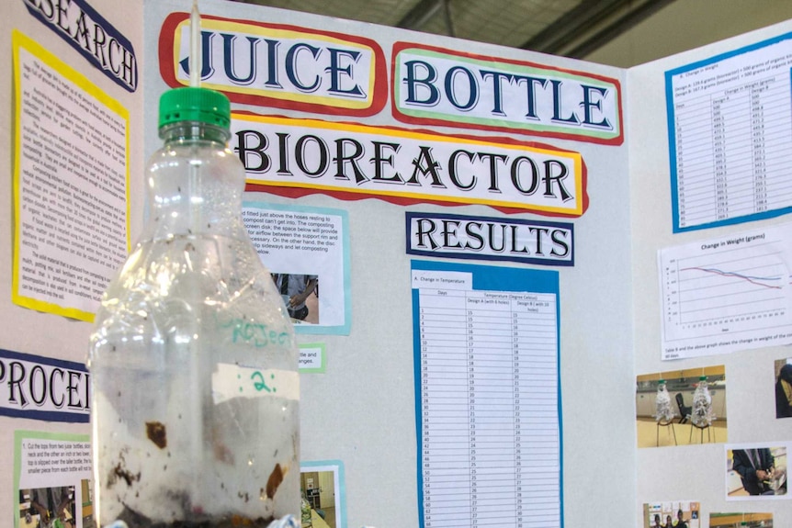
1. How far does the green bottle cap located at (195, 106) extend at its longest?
1.7 inches.
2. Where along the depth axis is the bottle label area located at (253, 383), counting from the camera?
32.3 inches.
